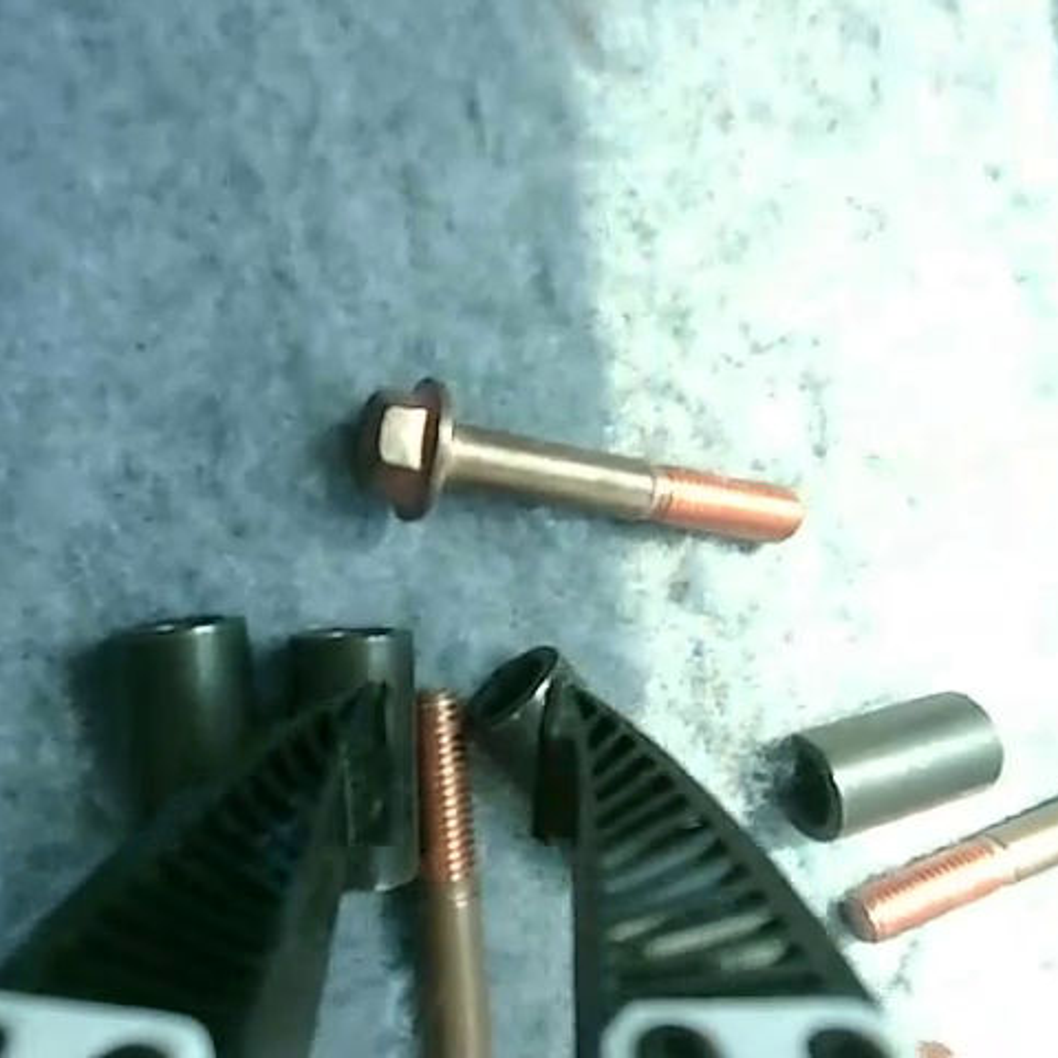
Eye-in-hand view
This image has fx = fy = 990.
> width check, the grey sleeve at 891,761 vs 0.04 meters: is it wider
no
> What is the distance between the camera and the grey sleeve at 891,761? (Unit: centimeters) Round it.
16 centimeters
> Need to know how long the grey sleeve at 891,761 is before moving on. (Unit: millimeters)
36 millimeters
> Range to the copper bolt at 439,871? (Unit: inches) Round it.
6 inches
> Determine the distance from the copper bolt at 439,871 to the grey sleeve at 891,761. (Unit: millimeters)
74 millimeters
